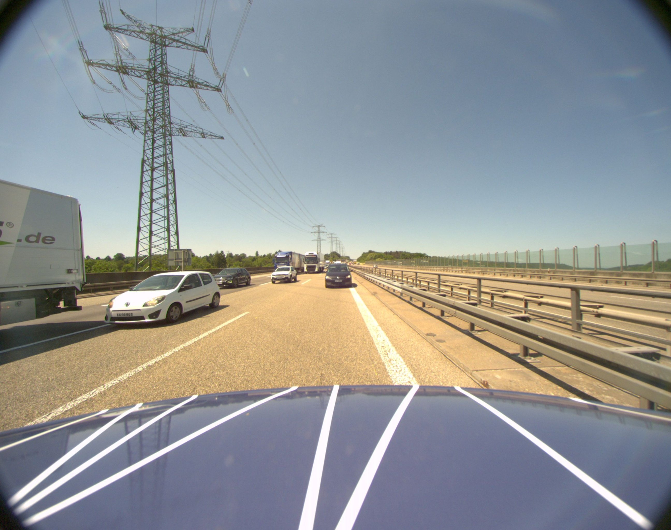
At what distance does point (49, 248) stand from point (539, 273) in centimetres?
3882

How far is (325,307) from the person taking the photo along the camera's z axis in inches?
362

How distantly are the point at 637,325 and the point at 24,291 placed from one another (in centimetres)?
1262

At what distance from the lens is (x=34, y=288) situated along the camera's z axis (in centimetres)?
576

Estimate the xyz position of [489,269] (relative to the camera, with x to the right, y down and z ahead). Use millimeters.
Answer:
(24570, 312, 37912)

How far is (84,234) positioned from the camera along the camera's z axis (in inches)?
265

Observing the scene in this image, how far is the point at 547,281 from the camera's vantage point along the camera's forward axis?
82.7 feet

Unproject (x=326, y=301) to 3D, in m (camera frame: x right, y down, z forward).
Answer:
(-0.49, 1.53, 10.70)

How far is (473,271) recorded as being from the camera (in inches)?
1594

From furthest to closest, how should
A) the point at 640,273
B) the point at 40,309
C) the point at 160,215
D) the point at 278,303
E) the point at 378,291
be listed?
the point at 160,215 > the point at 640,273 > the point at 378,291 > the point at 278,303 > the point at 40,309

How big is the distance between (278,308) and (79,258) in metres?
6.02

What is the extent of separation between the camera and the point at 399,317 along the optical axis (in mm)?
6872

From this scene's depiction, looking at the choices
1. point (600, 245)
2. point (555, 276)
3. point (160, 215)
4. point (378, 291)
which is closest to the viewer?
point (378, 291)

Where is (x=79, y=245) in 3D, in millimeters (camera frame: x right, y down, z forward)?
(-7455, -650, 6825)

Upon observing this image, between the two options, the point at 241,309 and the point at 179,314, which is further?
the point at 241,309

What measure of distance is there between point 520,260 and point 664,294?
692 inches

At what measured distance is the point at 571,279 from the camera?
24384mm

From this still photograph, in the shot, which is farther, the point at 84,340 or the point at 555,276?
the point at 555,276

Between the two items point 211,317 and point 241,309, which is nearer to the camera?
point 211,317

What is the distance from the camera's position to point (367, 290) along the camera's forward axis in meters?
14.2

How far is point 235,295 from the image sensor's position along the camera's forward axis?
1404 cm

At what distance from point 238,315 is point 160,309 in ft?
7.56

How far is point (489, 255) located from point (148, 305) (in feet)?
142
